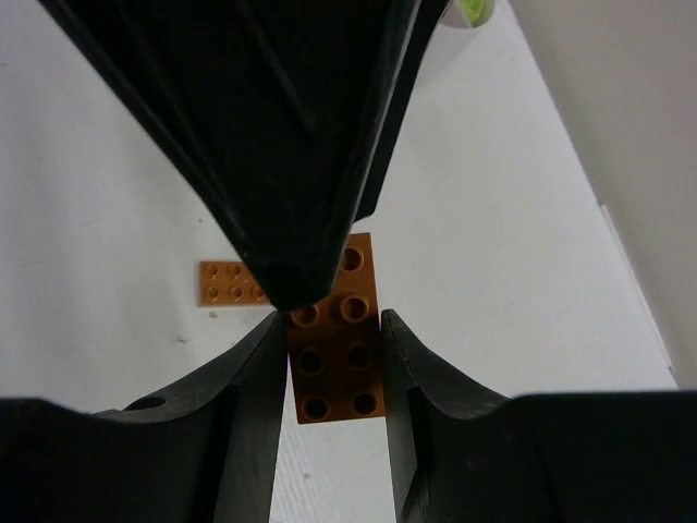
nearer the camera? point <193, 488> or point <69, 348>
That would be point <193, 488>.

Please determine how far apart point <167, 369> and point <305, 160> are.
My estimate is 24.6cm.

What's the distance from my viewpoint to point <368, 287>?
Somewhere near 14.2cm.

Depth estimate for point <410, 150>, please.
It's about 42.6cm away.

